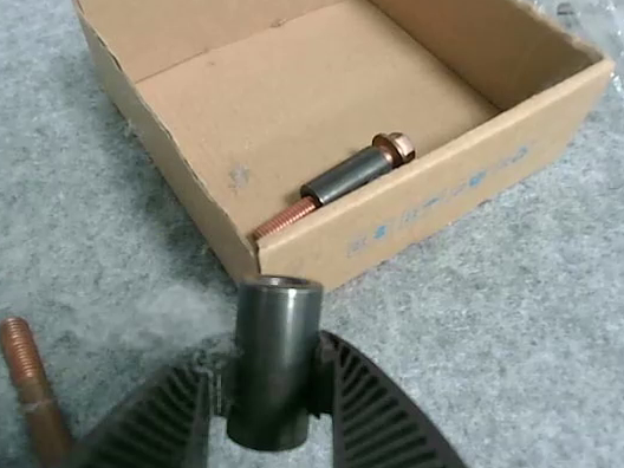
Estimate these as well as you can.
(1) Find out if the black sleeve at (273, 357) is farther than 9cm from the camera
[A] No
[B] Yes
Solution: B
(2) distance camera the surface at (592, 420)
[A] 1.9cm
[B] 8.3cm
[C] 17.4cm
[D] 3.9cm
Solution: C
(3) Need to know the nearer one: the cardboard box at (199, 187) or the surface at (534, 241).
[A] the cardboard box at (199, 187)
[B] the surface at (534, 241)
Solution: A
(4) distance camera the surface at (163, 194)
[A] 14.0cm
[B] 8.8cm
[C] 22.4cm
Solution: C
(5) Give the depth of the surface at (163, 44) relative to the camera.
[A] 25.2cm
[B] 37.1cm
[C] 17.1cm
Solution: A
